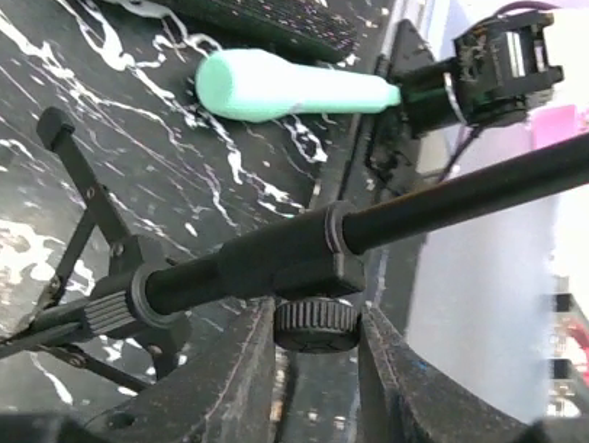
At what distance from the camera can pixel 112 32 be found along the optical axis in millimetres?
331

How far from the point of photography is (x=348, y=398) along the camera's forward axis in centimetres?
43.7

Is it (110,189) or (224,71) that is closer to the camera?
(110,189)

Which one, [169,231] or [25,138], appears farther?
[169,231]

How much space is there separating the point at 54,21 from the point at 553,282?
78.1 centimetres

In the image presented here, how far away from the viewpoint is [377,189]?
1.698 ft

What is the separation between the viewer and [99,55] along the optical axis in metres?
0.321

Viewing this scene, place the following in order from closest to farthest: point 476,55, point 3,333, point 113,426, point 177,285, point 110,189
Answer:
point 113,426 → point 177,285 → point 3,333 → point 110,189 → point 476,55

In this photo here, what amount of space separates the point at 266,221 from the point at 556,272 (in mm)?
643

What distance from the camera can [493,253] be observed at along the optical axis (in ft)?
2.272

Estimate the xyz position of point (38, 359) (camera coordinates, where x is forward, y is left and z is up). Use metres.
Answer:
(0.268, 0.120, -0.065)

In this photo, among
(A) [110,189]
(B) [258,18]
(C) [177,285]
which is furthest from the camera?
(B) [258,18]

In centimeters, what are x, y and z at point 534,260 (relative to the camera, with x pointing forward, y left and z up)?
(80.2, -34.7, -5.6)

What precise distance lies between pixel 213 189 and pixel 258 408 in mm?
271

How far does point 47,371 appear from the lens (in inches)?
10.62

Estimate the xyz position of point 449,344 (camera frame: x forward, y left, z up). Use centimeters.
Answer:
(56.8, -15.8, -12.6)

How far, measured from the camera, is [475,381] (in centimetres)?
59.9

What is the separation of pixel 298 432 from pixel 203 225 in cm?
16.0

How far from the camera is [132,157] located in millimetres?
326

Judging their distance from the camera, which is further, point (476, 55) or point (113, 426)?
point (476, 55)

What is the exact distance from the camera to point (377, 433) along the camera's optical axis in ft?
0.288

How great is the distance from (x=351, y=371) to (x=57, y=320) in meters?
0.295
